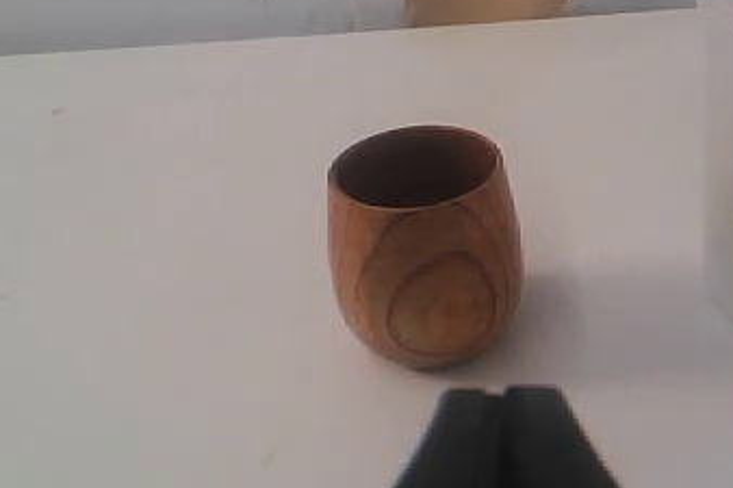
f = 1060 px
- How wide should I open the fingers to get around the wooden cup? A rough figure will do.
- Somewhere near 3 inches.
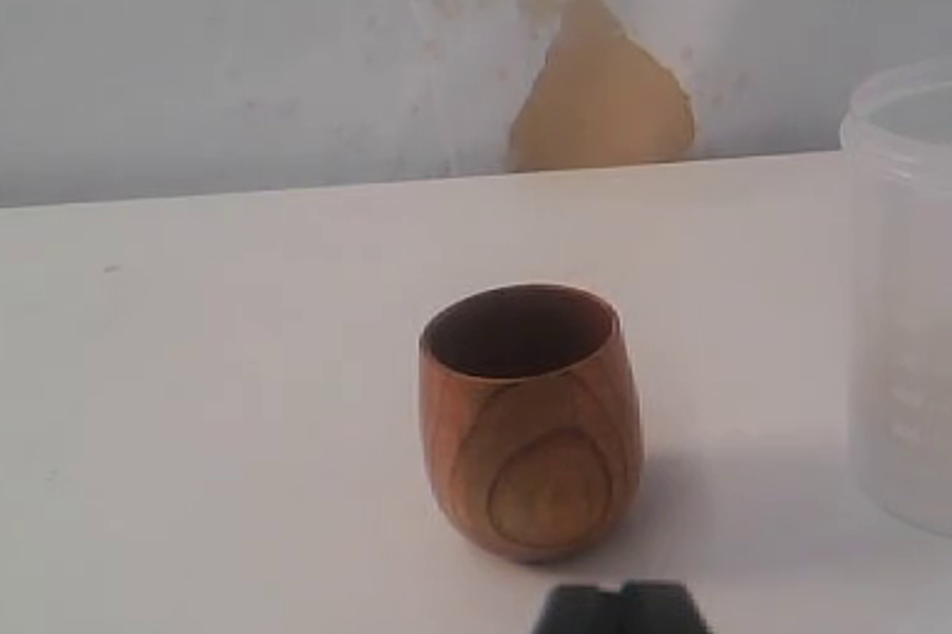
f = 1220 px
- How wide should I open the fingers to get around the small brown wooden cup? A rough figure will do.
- Somewhere near 3 inches.
